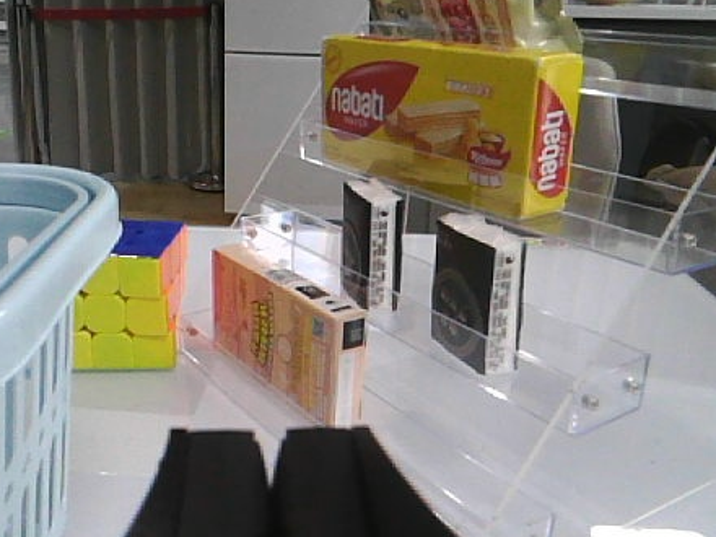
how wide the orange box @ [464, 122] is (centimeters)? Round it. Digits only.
9
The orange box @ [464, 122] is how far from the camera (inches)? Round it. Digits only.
19
